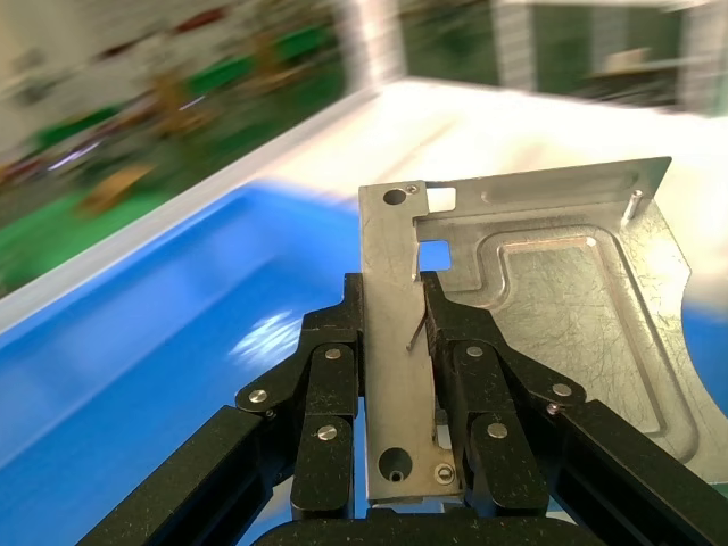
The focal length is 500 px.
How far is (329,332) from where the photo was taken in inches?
5.18

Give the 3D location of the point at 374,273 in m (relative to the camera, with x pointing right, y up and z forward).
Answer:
(0.004, 0.000, 0.166)

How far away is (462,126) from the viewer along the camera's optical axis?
59.2cm

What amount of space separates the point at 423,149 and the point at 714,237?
0.998ft

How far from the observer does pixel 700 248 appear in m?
0.388

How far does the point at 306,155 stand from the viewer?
663mm

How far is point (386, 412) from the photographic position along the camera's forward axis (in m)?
0.139

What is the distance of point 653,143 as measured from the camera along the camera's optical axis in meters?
0.501

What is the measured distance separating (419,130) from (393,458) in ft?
1.773

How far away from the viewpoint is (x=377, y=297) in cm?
16.0

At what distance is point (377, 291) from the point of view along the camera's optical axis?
0.529 feet

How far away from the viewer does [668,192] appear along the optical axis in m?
0.446

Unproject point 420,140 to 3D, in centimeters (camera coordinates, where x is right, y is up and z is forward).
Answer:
(6.8, 16.0, 60.0)

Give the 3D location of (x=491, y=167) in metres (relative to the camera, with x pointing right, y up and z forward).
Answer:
(0.133, 0.110, 0.519)
